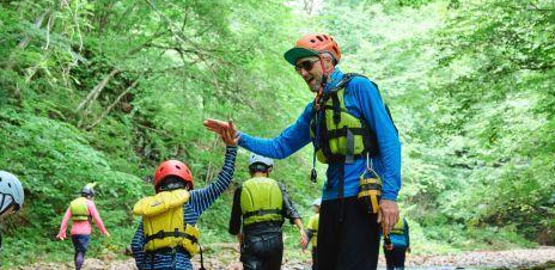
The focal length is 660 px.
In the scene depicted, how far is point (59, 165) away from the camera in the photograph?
15062 millimetres

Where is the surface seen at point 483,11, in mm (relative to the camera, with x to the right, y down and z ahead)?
(3465, -2081, 11558)

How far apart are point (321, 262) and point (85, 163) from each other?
12110 mm

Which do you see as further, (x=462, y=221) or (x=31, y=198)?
(x=462, y=221)

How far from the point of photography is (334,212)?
3.81 meters

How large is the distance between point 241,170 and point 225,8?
5042 millimetres

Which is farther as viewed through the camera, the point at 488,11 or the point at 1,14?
the point at 1,14

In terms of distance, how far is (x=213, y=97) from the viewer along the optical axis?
59.4 feet

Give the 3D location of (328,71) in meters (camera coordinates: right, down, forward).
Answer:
(0.31, -0.39, 4.11)

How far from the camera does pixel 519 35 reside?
11.1 m

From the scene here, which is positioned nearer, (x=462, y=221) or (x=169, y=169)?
(x=169, y=169)

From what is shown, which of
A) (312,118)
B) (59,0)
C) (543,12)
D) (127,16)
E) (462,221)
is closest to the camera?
(312,118)

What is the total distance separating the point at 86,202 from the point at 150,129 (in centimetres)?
785

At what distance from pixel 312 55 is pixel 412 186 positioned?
97.6ft

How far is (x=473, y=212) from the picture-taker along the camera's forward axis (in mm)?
32605

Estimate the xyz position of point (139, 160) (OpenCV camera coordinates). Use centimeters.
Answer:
(-463, 86, 2187)

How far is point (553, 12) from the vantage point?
33.6 ft

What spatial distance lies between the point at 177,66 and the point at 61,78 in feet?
10.9

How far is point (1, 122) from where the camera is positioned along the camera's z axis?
14.7 meters

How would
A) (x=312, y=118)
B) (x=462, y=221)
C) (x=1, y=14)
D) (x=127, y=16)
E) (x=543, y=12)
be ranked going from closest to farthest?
(x=312, y=118)
(x=543, y=12)
(x=1, y=14)
(x=127, y=16)
(x=462, y=221)

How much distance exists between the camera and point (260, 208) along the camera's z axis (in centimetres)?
750

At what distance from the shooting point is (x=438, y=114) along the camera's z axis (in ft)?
47.9

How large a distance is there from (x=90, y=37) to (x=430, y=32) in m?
9.32
